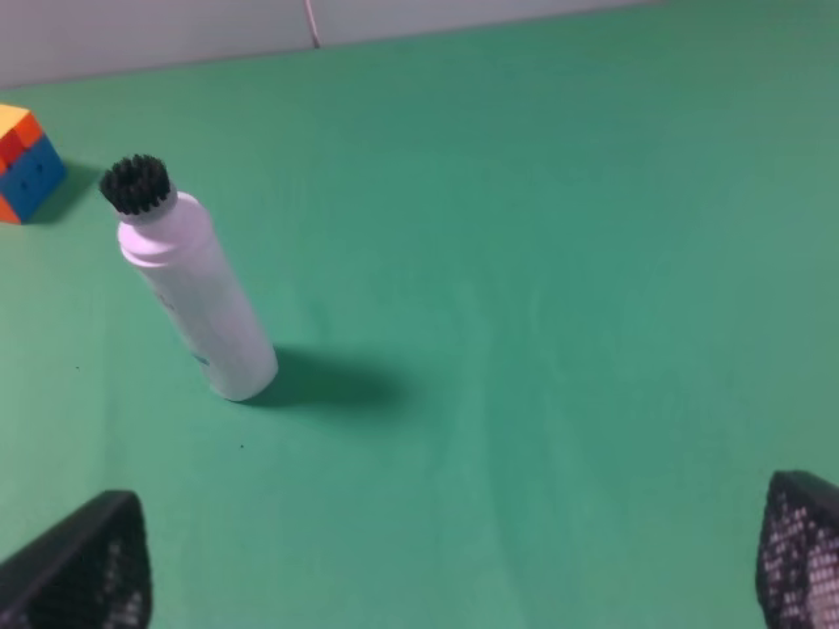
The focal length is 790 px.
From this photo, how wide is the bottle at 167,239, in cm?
About 3.5 cm across.
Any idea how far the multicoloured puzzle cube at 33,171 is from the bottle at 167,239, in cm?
Somewhere around 25.2 cm.
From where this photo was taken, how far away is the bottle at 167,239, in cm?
Roughly 33.9 cm.
